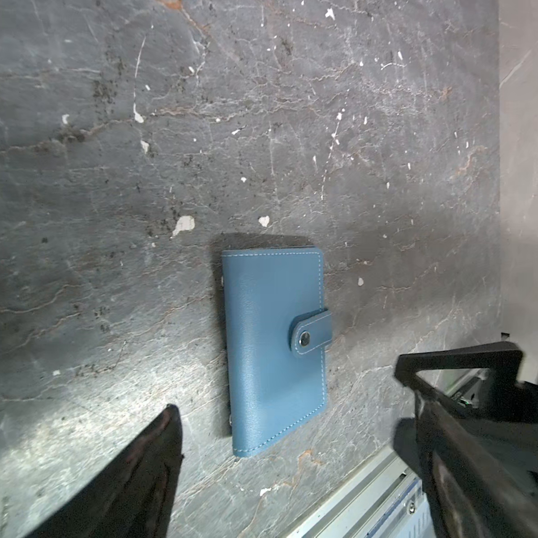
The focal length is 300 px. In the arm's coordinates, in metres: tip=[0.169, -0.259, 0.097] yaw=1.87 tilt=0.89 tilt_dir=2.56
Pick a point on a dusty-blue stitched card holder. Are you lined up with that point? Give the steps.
Dusty-blue stitched card holder: pixel (277, 314)
Spot straight below the gripper: (184, 368)
Error right in the picture: about 0.048 m
Error up in the picture: about 0.023 m
Picture right, in the arm's axes = (cos(yaw), sin(yaw)) = (cos(1.87), sin(1.87)) = (-0.295, 0.956)
Picture up, in the arm's axes = (-sin(yaw), cos(yaw)) = (-0.956, -0.295)
Move = error right * picture right + error up * picture up = 0.048 * (-0.295, 0.956) + 0.023 * (-0.956, -0.295) = (-0.036, 0.039) m
New position = tip + move = (0.169, -0.259) + (-0.036, 0.039) = (0.133, -0.220) m
Distance to move = sqrt((-0.036)^2 + 0.039^2) = 0.053 m
Lined up (within 0.02 m)? 0.053 >= 0.02, so no
